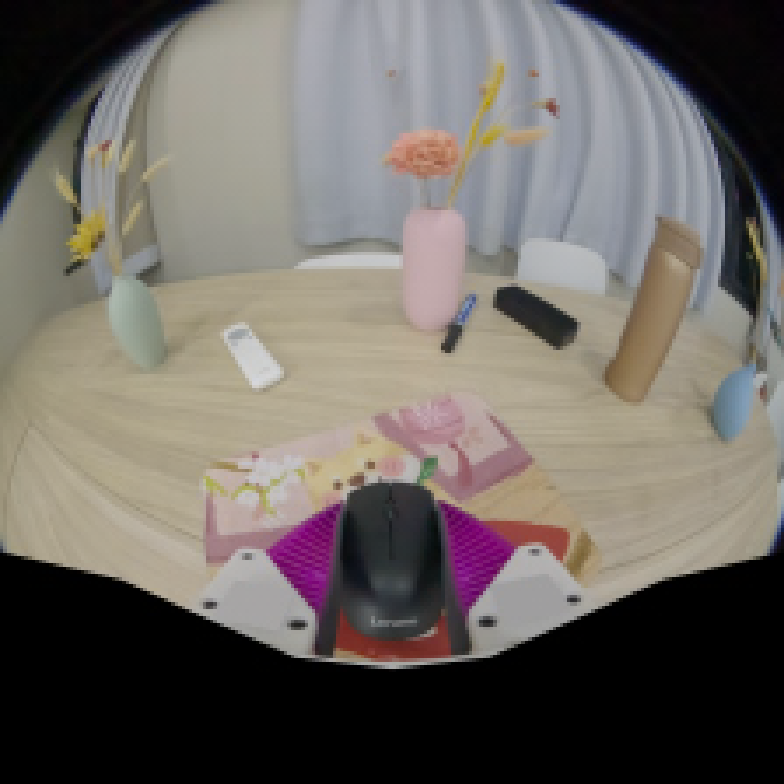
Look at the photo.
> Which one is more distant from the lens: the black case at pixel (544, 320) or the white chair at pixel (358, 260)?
the white chair
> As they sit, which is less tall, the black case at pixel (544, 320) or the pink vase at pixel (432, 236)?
the black case
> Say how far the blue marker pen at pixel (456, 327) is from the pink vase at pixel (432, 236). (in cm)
11.2 cm
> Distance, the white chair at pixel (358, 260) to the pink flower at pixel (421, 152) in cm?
38.7 cm
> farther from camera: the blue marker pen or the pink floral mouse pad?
the blue marker pen
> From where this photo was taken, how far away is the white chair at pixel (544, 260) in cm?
77.3 cm
